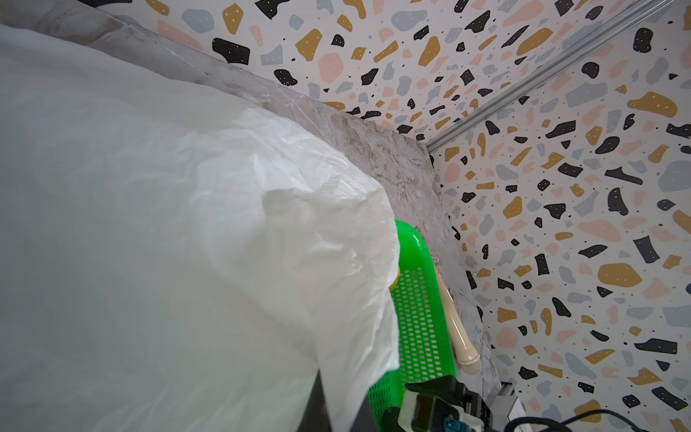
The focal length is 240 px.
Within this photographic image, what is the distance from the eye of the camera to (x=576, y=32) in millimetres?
540

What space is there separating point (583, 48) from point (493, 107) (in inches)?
7.65

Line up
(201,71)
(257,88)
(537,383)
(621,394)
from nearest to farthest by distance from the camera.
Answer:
(201,71), (257,88), (621,394), (537,383)

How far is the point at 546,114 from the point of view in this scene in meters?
0.64

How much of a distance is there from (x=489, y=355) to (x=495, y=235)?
0.32m

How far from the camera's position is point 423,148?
78.8 centimetres

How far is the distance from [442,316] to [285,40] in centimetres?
48.4

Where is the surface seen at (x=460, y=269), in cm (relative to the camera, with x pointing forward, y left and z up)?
(70.2, -34.5, -11.6)

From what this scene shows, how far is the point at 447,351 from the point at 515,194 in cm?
55.3

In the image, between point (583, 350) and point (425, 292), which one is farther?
point (583, 350)

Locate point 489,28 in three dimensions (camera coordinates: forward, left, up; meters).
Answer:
(0.479, -0.294, 0.368)

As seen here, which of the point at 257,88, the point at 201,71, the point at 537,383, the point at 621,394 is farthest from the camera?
the point at 537,383

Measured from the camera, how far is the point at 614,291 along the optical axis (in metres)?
0.57

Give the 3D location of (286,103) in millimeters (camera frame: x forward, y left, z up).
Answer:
(444, 101, 213)

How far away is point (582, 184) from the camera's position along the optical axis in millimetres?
603

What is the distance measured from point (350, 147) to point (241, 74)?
0.791ft

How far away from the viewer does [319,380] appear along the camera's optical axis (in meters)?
0.08

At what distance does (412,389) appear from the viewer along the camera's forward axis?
0.802ft

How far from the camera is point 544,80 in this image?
627 millimetres

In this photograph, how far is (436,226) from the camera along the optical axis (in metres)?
0.69

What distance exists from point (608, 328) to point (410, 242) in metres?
0.59

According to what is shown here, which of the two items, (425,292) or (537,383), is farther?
(537,383)

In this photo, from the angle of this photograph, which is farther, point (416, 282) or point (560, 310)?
point (560, 310)
